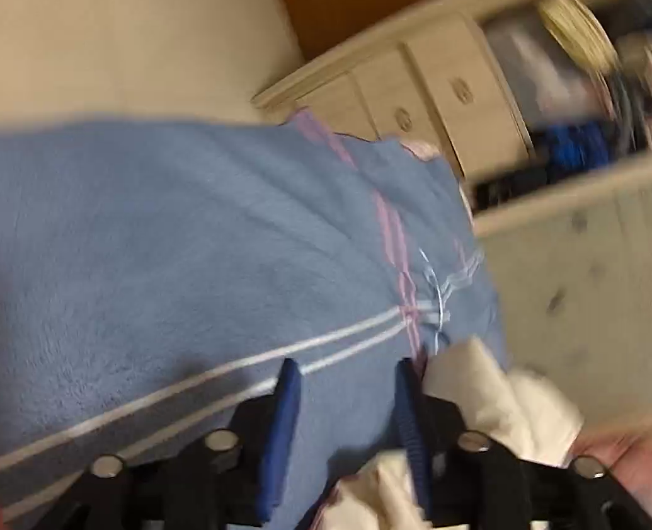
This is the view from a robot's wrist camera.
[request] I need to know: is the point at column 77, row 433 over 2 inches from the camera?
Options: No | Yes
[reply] Yes
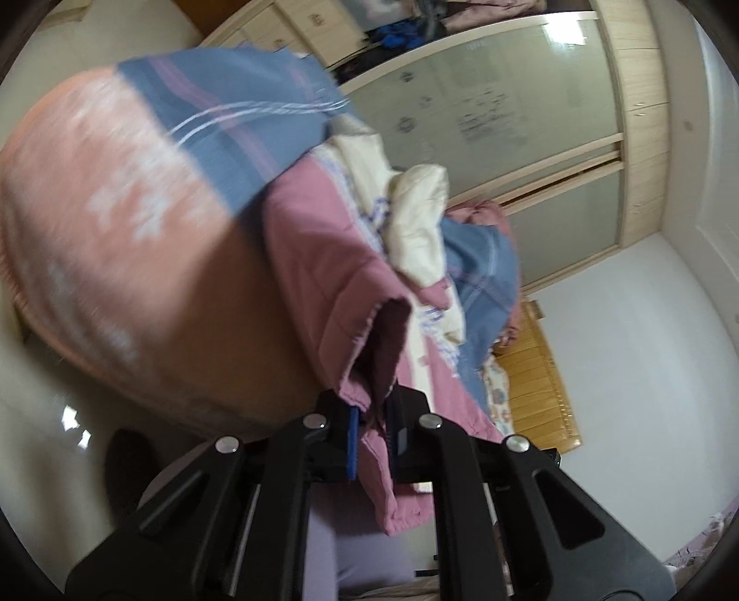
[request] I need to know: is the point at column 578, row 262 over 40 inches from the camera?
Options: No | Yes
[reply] Yes
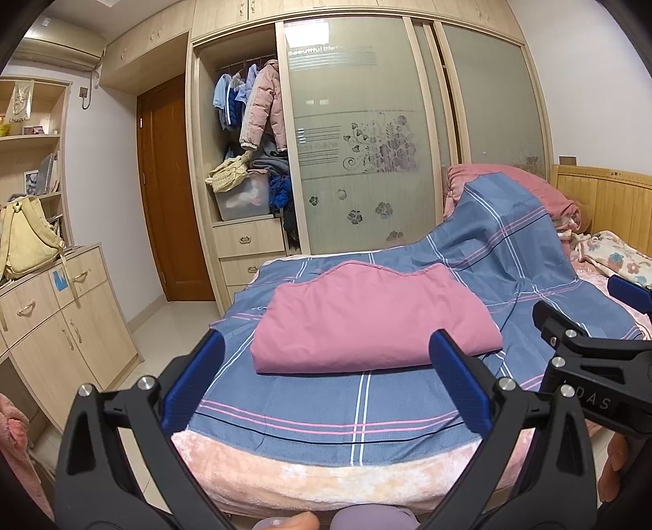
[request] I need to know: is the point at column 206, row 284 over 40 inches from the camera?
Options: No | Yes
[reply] Yes
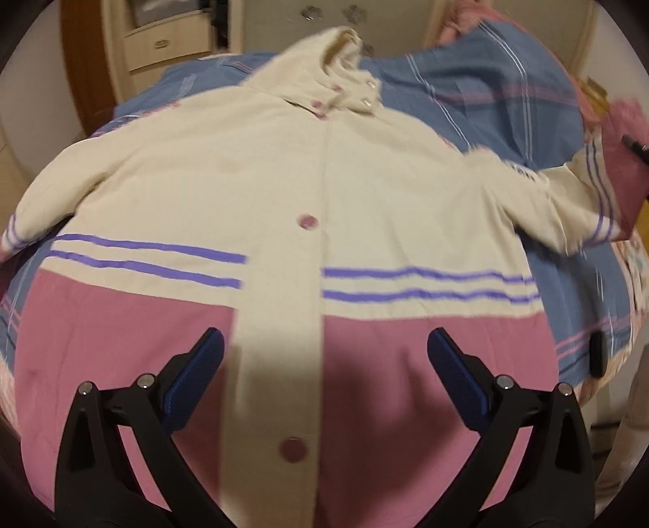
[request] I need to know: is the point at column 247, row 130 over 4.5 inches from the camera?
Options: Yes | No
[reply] Yes
